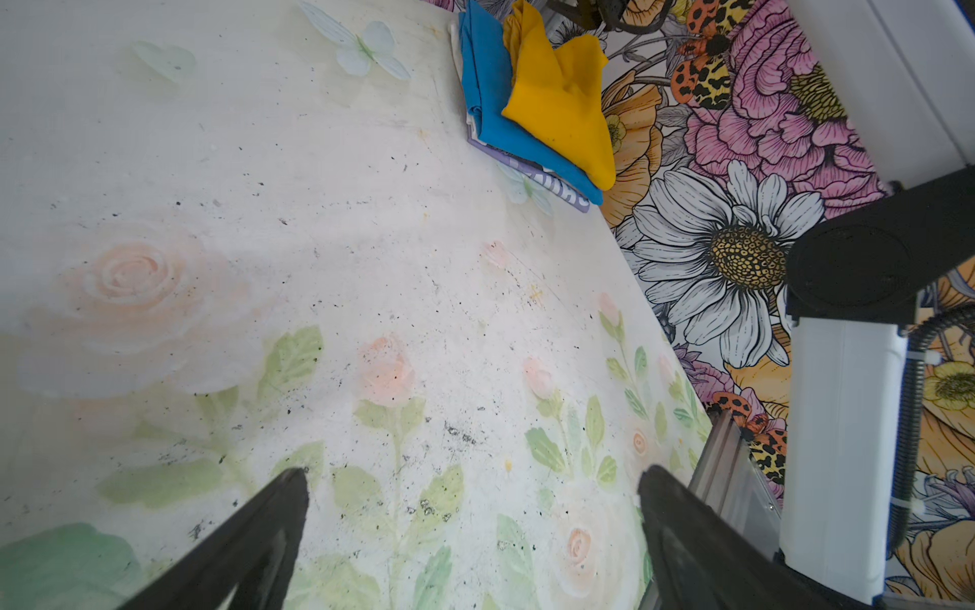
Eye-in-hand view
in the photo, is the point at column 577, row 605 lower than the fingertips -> Yes.
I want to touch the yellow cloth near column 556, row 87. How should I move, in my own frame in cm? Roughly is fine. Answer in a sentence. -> Using the gripper's own axes, the move from the fingertips to the yellow cloth near column 556, row 87 is 11 centimetres right, 11 centimetres up and 42 centimetres forward.
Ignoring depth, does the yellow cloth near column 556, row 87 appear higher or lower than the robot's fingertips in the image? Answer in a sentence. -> The yellow cloth near column 556, row 87 is higher in the image.
